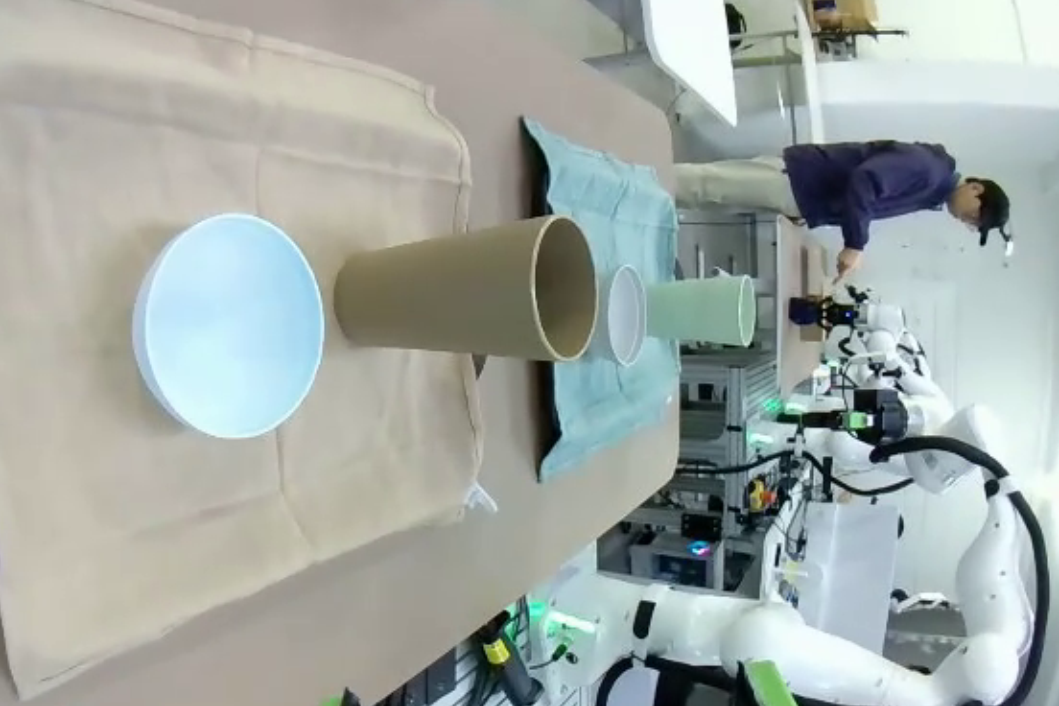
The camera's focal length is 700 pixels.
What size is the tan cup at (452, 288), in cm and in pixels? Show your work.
Real size ≈ 17.2 cm
Opposite edges: (334, 288), (595, 288)
Size in pixels = 595 - 334 = 261 px
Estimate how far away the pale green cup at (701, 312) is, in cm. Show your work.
Real size ≈ 7.5 cm
Opposite edges: (701, 279), (701, 340)
Size in pixels = 340 - 279 = 61 px
Distance from the camera = focal length * real size / size in pixels = 700 * 7.5 / 61 = 86.1 cm
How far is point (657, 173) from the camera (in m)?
0.986
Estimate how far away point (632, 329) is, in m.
0.797
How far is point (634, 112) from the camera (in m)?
0.902
